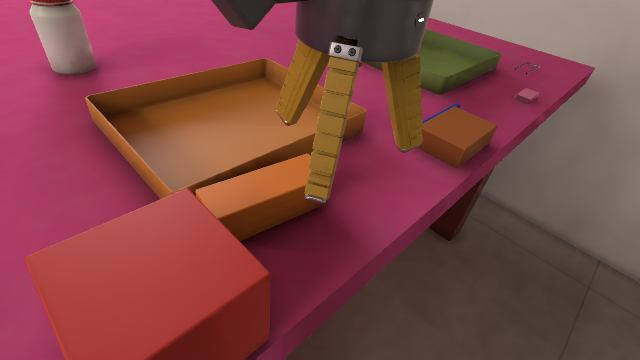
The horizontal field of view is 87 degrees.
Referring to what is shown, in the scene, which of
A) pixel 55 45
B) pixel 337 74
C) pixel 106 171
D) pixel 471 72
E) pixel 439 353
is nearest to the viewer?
pixel 337 74

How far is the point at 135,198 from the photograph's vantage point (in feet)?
1.25

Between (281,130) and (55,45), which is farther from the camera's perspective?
(55,45)

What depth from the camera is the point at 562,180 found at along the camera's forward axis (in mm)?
1387

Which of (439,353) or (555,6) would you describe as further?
(555,6)

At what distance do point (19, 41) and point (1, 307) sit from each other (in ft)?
2.21

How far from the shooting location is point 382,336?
1.05 m

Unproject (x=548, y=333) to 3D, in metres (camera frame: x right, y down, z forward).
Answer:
(0.763, 0.512, 1.120)

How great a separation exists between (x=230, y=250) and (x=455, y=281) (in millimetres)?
1206

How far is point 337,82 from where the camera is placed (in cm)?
20.6

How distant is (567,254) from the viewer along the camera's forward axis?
141.2 centimetres

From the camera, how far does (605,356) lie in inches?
42.46

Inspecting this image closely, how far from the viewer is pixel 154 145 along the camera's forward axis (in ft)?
1.51

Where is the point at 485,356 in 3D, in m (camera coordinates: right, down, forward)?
(0.512, 0.546, 1.037)

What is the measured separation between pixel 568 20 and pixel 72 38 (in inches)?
57.56

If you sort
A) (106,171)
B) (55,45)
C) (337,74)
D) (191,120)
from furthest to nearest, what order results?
(55,45)
(191,120)
(106,171)
(337,74)

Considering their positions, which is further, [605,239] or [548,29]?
[605,239]

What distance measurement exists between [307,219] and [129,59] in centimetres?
55.5

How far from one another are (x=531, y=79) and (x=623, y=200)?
815mm

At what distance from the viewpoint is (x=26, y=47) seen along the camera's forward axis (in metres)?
0.67

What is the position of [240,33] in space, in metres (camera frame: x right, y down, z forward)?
(-0.209, -0.385, 0.883)

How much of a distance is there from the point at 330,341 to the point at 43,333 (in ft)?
2.90

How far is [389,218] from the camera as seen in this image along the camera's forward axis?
40.1 centimetres
